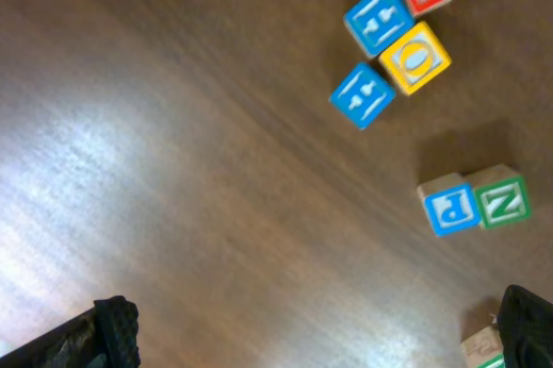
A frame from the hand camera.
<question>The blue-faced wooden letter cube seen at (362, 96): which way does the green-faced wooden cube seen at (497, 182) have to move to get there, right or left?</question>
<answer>left</answer>
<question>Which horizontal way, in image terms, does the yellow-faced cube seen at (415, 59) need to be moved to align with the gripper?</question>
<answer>left</answer>
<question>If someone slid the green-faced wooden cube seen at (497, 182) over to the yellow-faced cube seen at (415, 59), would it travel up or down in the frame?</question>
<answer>up</answer>
